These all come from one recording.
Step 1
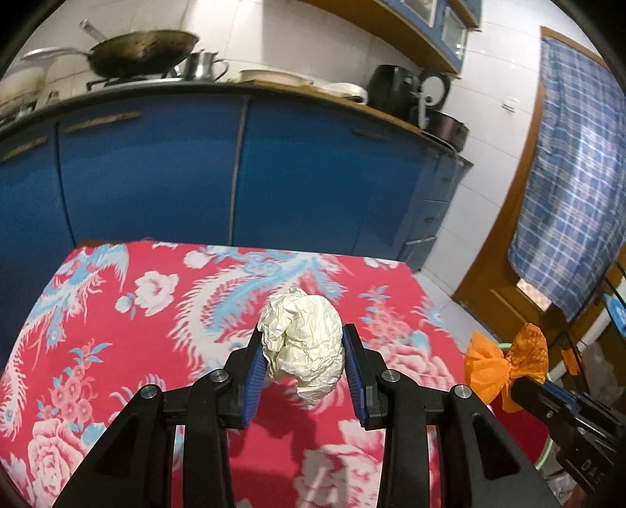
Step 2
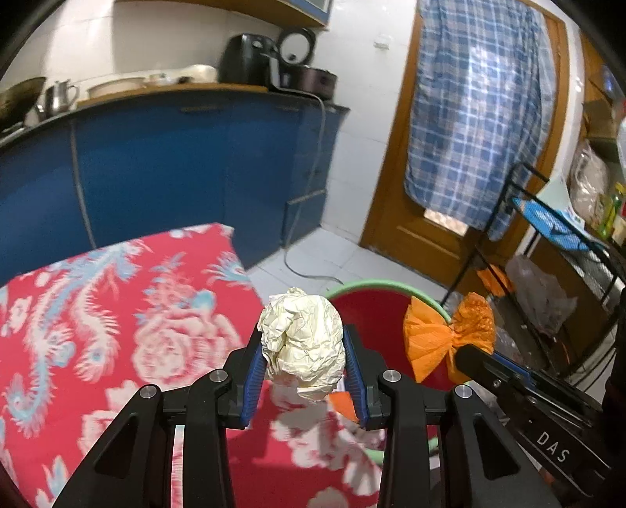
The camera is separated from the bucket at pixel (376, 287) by 34 cm.
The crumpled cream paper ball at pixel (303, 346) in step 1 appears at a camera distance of 10 cm.
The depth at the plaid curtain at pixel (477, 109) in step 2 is 74 cm.
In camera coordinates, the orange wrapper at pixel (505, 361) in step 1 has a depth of 11 cm.
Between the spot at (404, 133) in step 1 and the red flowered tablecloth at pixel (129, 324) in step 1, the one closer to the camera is the red flowered tablecloth at pixel (129, 324) in step 1.
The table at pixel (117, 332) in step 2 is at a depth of 19 cm.
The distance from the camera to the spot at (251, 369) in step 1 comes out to 9 cm.
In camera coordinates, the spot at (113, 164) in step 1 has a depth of 30 cm.
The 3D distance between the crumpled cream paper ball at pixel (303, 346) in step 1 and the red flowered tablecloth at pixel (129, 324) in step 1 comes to 21 cm.
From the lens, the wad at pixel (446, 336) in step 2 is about 14 cm away.
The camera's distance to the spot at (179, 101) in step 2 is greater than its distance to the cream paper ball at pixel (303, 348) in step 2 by 35 cm.
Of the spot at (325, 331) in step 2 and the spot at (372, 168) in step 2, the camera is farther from the spot at (372, 168) in step 2.
